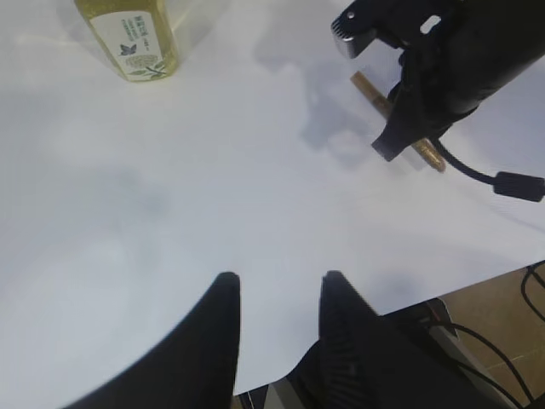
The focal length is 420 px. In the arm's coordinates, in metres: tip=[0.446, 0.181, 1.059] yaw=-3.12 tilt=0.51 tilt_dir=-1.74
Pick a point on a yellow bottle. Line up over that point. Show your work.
Yellow bottle: pixel (131, 29)
Where the gripper would land: (245, 262)
Gap right in the picture: about -0.094 m
Gap up in the picture: about 0.182 m
Picture right, in the arm's axes = (cos(yaw), sin(yaw)) = (cos(-3.12), sin(-3.12)) = (-1.000, -0.022)
Picture up, in the arm's axes = (-sin(yaw), cos(yaw)) = (0.022, -1.000)
Move = gap right * picture right + gap up * picture up = -0.094 * (-1.000, -0.022) + 0.182 * (0.022, -1.000) = (0.098, -0.180) m
Target = tip + move = (0.446, 0.181) + (0.098, -0.180) = (0.544, 0.001) m
Distance to move = sqrt(0.098^2 + (-0.180)^2) = 0.205 m
Already lined up (within 0.02 m)? 0.205 >= 0.02, so no
